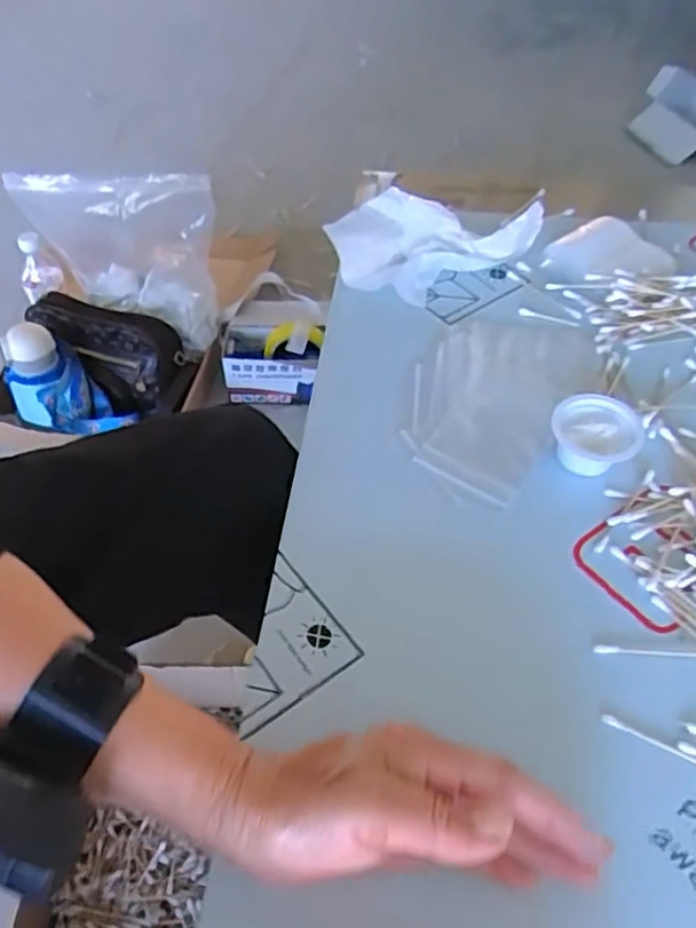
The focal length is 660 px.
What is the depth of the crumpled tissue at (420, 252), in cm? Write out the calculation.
Endpoints: (324, 226), (532, 244)
True span ≈ 17.1 cm
Span in pixels = sqrt((532 - 324)^2 + (244 - 226)^2) = 209 px
Distance = focal length * true span / span in pixels = 660 * 17.1 / 209 = 54.0 cm
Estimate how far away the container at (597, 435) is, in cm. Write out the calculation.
Endpoints: (552, 433), (644, 433)
True span ≈ 6.0 cm
Span in pixels = 644 - 552 = 92 px
Distance = focal length * true span / span in pixels = 660 * 6.0 / 92 = 43.0 cm
